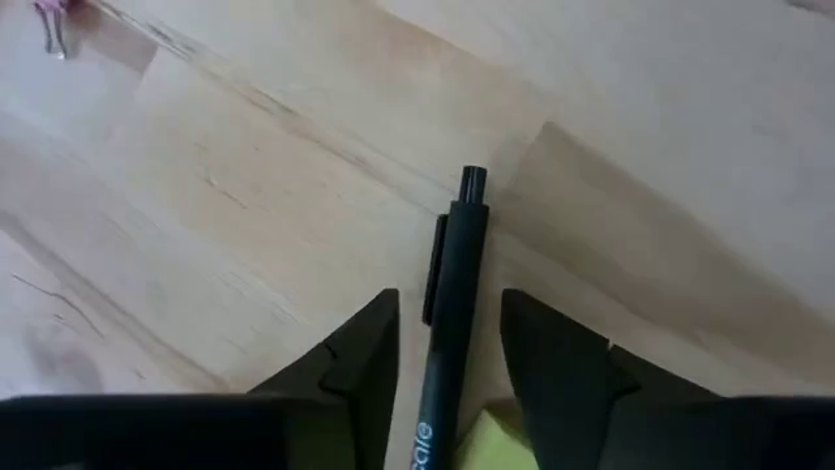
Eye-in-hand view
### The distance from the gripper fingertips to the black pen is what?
roughly 2.4 cm

